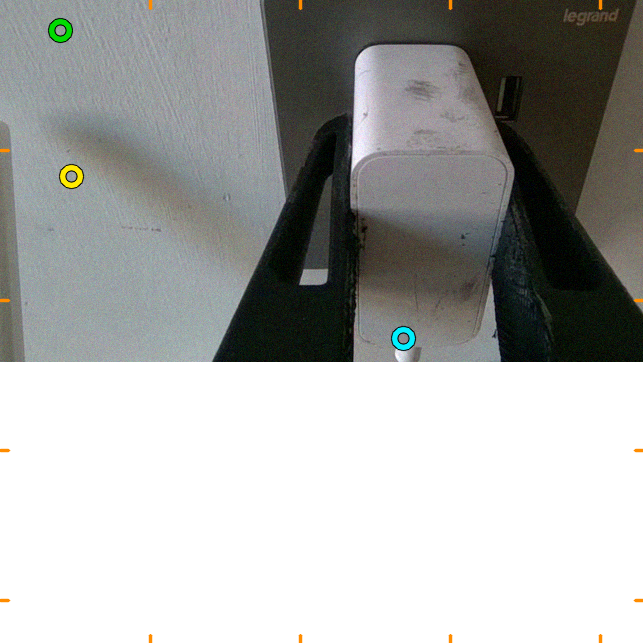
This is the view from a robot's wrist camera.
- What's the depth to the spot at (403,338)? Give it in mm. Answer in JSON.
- {"estimate_mm": 119}
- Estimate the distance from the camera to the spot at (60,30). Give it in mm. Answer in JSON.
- {"estimate_mm": 134}
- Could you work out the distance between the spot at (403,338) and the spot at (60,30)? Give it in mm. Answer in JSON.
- {"estimate_mm": 113}
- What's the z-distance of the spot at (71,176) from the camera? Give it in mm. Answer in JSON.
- {"estimate_mm": 160}
